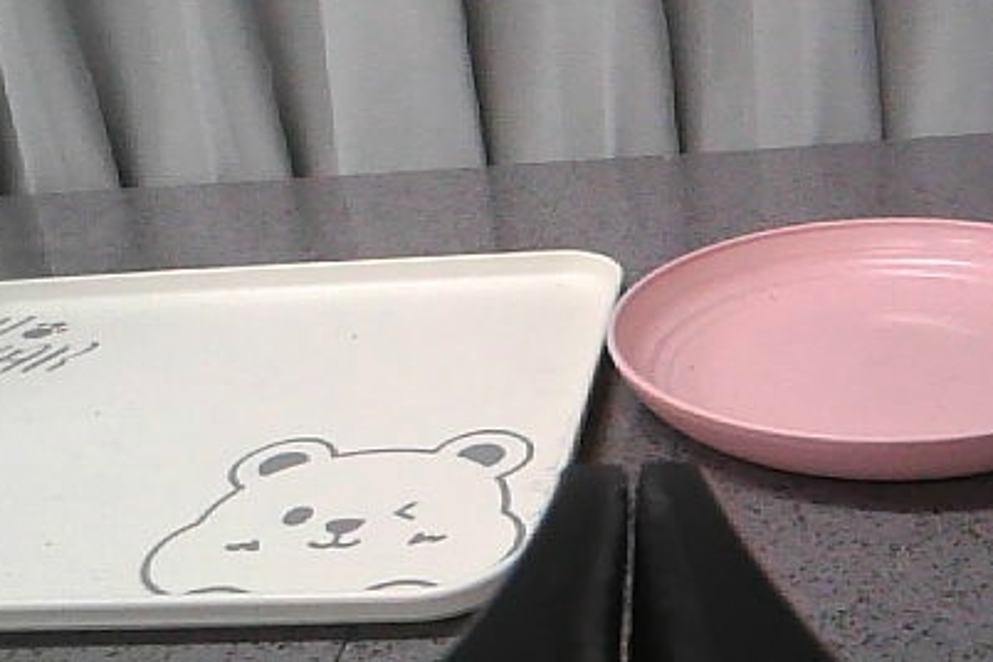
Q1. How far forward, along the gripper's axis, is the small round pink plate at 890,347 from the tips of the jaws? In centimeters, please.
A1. 31.7 centimeters

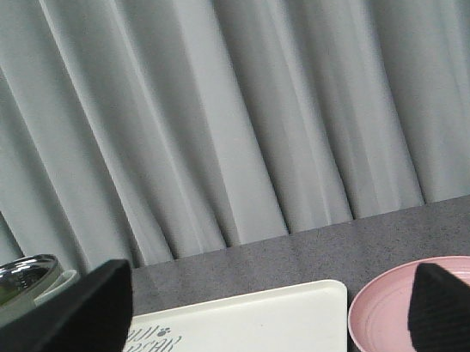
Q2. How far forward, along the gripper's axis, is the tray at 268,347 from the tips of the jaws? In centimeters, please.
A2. 30.2 centimeters

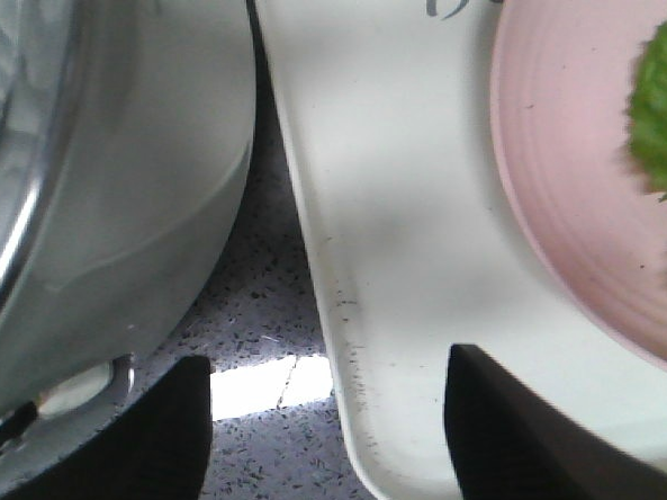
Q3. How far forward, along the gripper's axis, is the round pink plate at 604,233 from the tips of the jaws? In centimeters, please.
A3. 9.2 centimeters

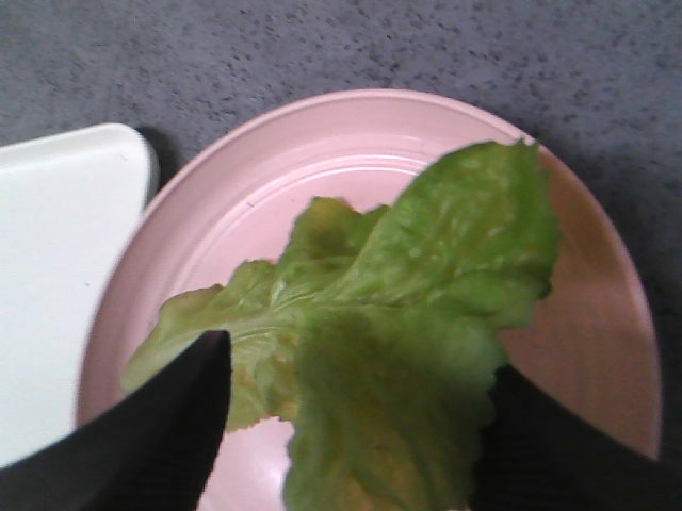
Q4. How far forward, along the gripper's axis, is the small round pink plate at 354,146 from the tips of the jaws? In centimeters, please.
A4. 9.7 centimeters

